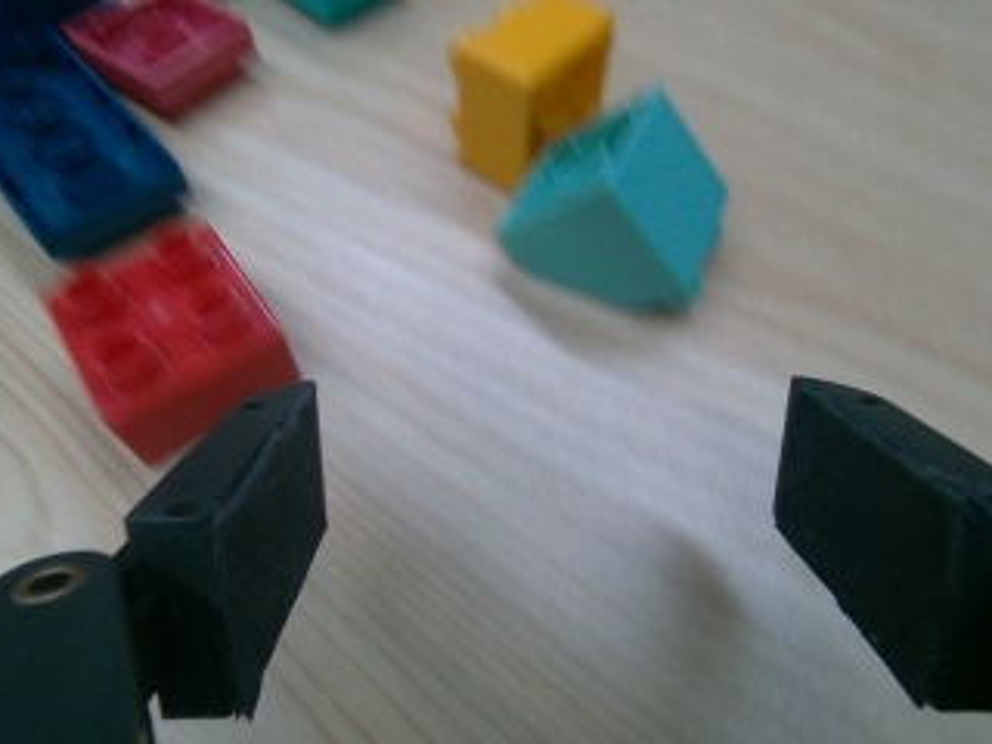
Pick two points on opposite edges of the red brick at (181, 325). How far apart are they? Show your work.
Physical size ≈ 3.1 cm
Edge pixels: (85, 384), (250, 284)
Apparent size = √((250 - 85)² + (384 - 284)²) = 193 px
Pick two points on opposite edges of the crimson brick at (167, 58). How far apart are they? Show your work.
Physical size ≈ 4.0 cm
Edge pixels: (85, 58), (249, 58)
Apparent size = 249 - 85 = 164 px
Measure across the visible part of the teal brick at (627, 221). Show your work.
Physical size ≈ 4.0 cm
Edge pixels: (541, 277), (710, 168)
Apparent size = √((710 - 541)² + (277 - 168)²) = 201 px
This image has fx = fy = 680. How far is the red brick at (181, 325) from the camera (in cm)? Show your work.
Distance = focal length · physical size / apparent size = 680 · 3.1 / 193 = 10.9 cm
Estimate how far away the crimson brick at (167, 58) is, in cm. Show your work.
Distance = focal length · physical size / apparent size = 680 · 4.0 / 164 = 16.6 cm
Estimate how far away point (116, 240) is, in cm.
14.3
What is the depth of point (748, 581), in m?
0.110
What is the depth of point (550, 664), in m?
0.102
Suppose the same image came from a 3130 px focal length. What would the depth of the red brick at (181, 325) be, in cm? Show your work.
Distance = focal length · physical size / apparent size = 3130 · 3.1 / 193 = 50.3 cm
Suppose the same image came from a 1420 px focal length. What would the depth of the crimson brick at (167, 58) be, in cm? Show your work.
Distance = focal length · physical size / apparent size = 1420 · 4.0 / 164 = 34.6 cm
